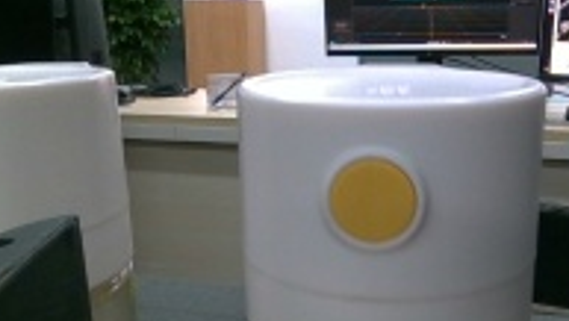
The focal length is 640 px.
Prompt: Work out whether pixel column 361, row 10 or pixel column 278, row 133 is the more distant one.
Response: Pixel column 361, row 10

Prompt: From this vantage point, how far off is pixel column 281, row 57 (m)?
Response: 4.59 m

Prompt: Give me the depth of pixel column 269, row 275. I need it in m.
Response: 0.11 m

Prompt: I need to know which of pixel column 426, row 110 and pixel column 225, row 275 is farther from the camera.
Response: Pixel column 225, row 275

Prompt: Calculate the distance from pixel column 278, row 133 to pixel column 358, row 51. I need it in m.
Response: 1.76 m

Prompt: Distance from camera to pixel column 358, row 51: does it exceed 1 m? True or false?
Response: True

